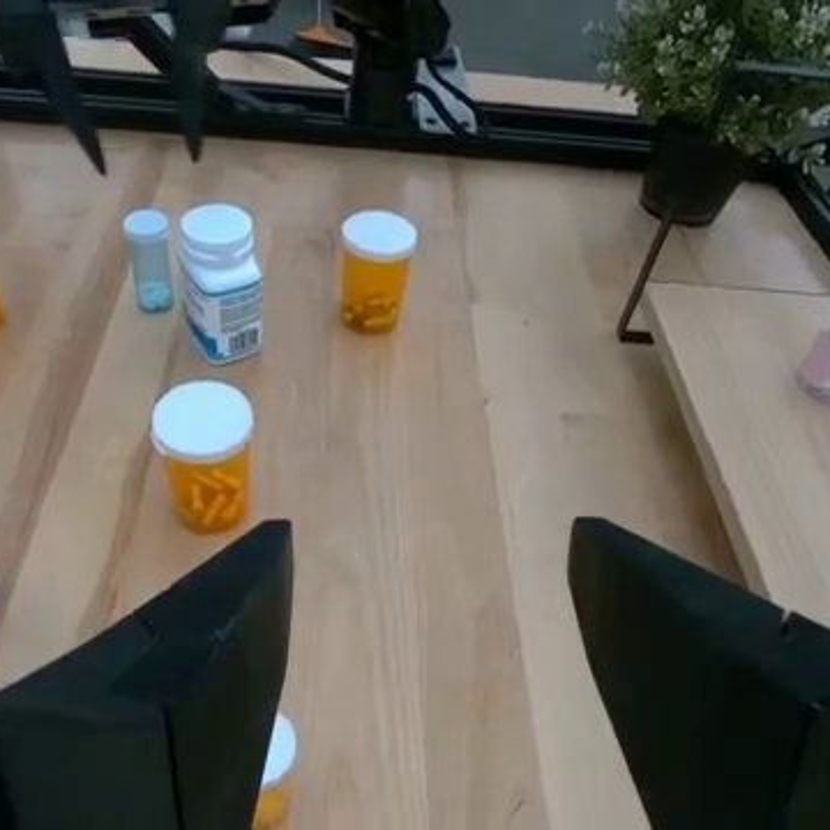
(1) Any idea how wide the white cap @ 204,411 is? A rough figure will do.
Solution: Approx. 4 centimeters.
